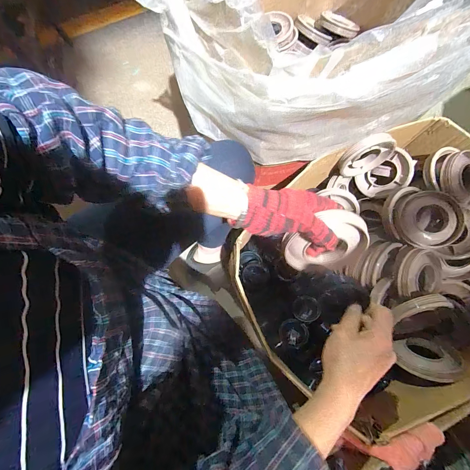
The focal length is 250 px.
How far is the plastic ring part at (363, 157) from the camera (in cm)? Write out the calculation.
Endpoints: (338, 171), (394, 139)
Physical size ~ 15.1 cm
Apparent size = sqrt((394 - 338)**2 + (171 - 139)**2) = 64 px
Depth = focal length * physical size / apparent size = 250 * 15.1 / 64 = 59.0 cm
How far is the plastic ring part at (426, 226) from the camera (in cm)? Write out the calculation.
Endpoints: (394, 220), (465, 220)
Physical size ~ 15.7 cm
Apparent size = 465 - 394 = 71 px
Depth = focal length * physical size / apparent size = 250 * 15.7 / 71 = 55.3 cm
